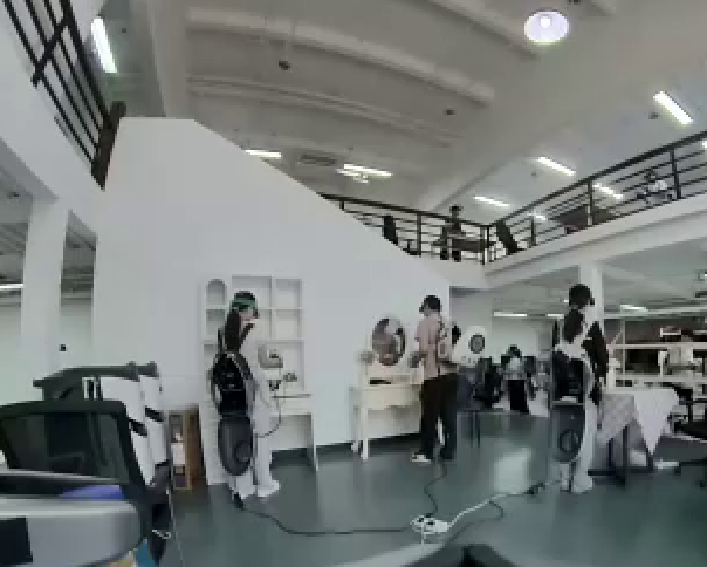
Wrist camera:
<question>Of the two, pixel (172,490) and pixel (687,500), which is closest to the camera?</question>
<answer>Pixel (687,500).</answer>
<question>What's the camera depth reading for pixel (305,340)? (in feet) No need to be exact.</question>
<answer>13 ft.</answer>
<question>Estimate the camera's range to pixel (532,425). (in feet) No need to be exact.</question>
<answer>14 ft.</answer>
<question>From the viewpoint of this shot, is pixel (165,179) under 6 ft away? Reply YES or NO.</question>
<answer>NO.</answer>
<question>How far is pixel (670,254) from me, looking through this camera? (in feet) No need to be exact.</question>
<answer>12 ft.</answer>
<question>what is distance of pixel (539,52) to the camera
(in feet) No need to be exact.</question>
<answer>18 ft.</answer>
<question>I'm wondering how far pixel (305,340) is from pixel (172,490). (in feet) No need to be exact.</question>
<answer>6 ft.</answer>
<question>Estimate, in the real 3D scene, the distance from pixel (687,500) to pixel (539,52). (in feet) No need to be exact.</question>
<answer>23 ft.</answer>
